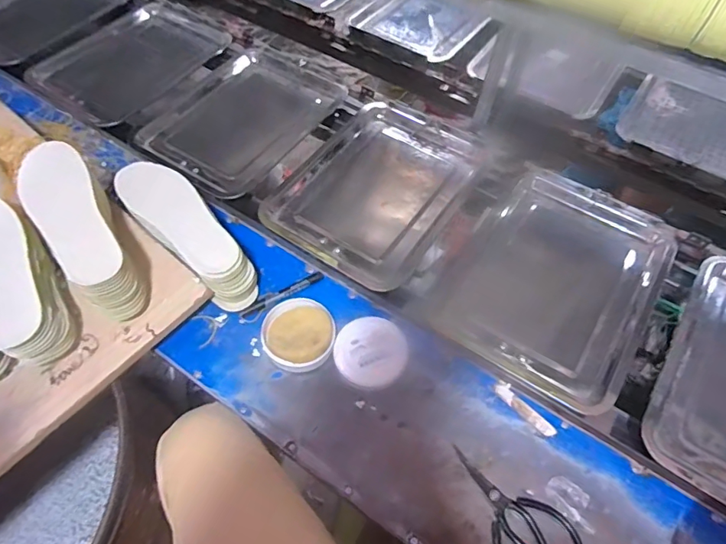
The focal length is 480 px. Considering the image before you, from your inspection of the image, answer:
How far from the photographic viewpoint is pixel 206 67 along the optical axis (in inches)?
40.12

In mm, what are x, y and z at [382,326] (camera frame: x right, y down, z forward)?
(28, 80, 704)

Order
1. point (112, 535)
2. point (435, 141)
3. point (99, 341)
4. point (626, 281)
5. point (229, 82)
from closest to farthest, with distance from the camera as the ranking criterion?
point (112, 535) → point (99, 341) → point (626, 281) → point (435, 141) → point (229, 82)

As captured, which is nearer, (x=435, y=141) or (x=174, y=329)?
(x=174, y=329)

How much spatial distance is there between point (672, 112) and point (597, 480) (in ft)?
2.484

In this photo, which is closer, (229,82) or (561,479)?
(561,479)

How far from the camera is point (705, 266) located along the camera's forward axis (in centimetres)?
71.4

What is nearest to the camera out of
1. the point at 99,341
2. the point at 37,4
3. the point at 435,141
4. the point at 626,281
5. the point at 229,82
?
the point at 99,341

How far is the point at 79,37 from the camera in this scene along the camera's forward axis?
1.054 meters

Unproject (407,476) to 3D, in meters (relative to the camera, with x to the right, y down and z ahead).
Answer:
(0.056, 0.261, 0.612)

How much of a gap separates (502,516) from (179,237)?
55.8cm

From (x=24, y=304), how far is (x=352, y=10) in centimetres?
91.0

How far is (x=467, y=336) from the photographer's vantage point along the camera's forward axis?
69.5 cm

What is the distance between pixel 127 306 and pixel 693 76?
693 mm

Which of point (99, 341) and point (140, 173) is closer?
point (99, 341)

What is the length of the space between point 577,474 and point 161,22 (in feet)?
4.004

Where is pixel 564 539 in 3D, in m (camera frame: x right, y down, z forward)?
(0.240, 0.318, 0.572)

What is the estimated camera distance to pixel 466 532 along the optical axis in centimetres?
58.2

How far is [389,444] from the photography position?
0.634 metres

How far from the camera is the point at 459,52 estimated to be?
101.7cm

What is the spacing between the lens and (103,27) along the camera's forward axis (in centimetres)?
107.6

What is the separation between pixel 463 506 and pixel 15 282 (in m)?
0.611

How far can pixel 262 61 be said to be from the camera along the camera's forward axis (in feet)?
3.272
